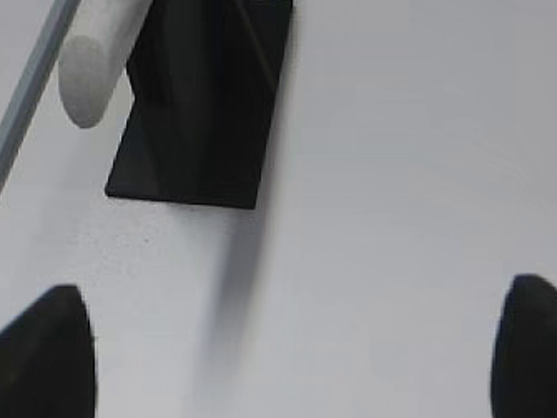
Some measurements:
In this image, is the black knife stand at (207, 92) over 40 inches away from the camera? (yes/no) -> No
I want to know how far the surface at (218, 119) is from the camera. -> About 437 millimeters
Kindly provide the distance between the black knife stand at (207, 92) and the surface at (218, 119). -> About 31 millimeters
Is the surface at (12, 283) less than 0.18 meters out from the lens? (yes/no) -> No
